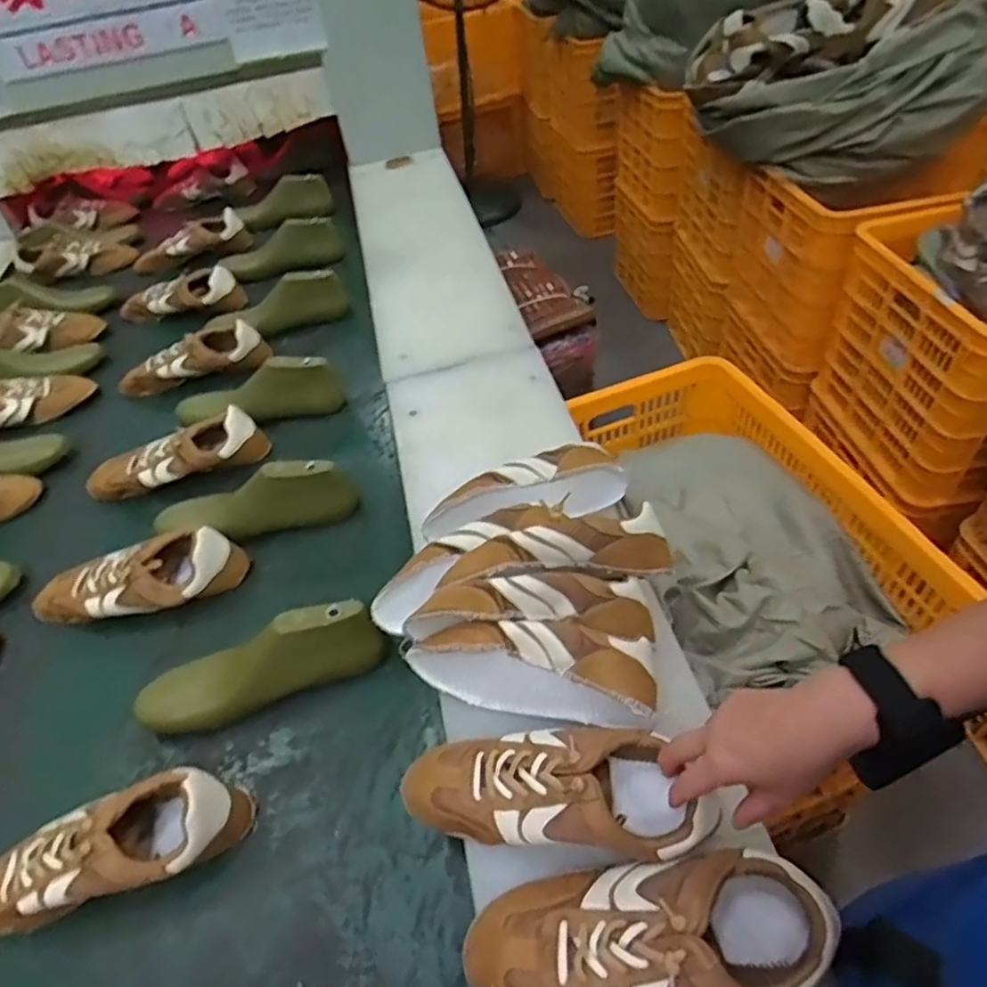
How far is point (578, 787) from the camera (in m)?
0.505
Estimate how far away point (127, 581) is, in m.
0.790
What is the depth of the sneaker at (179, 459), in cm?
97.5
